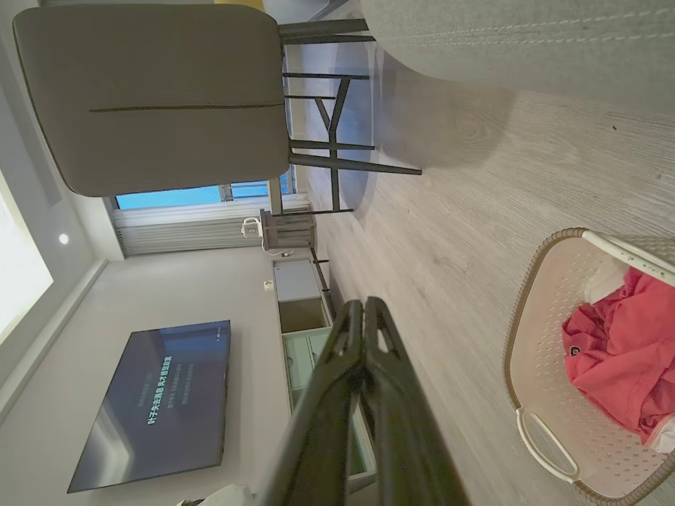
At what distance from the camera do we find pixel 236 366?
2603 millimetres

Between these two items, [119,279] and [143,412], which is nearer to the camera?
[143,412]

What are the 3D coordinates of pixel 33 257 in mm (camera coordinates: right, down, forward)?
(-2548, 38, 3009)

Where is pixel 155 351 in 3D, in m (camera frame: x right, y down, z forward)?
(-1.342, 0.730, 2.641)

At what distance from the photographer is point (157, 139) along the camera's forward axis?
33.51 inches

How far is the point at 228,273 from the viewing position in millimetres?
3670

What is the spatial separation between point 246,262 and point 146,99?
311.3 centimetres

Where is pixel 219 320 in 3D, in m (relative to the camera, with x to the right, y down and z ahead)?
(-1.010, 0.582, 3.048)

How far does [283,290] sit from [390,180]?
4.974 feet

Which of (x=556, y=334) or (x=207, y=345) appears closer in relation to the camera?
(x=556, y=334)

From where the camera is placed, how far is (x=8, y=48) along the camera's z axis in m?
2.787

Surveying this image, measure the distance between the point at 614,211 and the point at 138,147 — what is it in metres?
0.963

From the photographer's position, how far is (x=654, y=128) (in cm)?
39.5

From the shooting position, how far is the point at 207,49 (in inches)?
32.17

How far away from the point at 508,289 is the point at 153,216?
3.883 metres

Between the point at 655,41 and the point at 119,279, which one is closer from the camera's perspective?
the point at 655,41

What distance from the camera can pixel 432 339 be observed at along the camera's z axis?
1131 millimetres

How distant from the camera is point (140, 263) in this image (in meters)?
3.879

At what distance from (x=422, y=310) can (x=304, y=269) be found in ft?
5.969

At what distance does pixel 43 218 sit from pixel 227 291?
1.682 m

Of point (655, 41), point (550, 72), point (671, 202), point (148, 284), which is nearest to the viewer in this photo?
point (655, 41)

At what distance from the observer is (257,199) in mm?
3975

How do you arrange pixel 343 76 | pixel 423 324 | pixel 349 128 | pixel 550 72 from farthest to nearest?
pixel 349 128, pixel 343 76, pixel 423 324, pixel 550 72
